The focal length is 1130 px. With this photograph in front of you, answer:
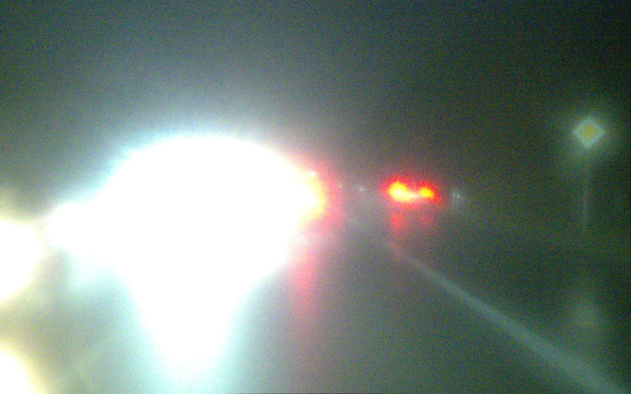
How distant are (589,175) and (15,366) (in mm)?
18179

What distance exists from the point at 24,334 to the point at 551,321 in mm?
17520

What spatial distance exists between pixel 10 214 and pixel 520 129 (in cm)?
1747

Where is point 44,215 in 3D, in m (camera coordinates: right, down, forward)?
(-2.85, 0.23, 11.95)

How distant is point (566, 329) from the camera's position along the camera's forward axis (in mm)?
26983

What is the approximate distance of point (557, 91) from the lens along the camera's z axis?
26975mm

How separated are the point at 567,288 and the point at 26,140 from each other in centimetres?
1788

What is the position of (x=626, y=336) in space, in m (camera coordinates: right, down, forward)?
(7.43, 3.38, 26.70)

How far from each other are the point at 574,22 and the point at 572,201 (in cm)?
424

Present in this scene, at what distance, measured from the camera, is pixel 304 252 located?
81.9 ft

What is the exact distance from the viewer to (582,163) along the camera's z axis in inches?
1062

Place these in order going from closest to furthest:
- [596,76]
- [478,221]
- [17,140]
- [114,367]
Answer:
[114,367], [17,140], [596,76], [478,221]

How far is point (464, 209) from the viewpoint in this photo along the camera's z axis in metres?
54.6

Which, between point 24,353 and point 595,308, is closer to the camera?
point 24,353

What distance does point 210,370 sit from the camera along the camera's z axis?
8769 mm

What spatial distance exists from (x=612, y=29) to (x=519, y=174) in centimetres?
404

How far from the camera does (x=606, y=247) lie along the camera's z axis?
88.0 feet

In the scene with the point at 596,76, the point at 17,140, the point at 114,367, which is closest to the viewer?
the point at 114,367

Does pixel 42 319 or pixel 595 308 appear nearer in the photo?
pixel 42 319

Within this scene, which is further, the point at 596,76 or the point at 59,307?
the point at 596,76

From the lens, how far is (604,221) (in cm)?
2685

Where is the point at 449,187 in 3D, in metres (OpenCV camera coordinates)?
(6.58, -0.24, 54.56)

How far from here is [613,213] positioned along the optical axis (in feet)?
88.0
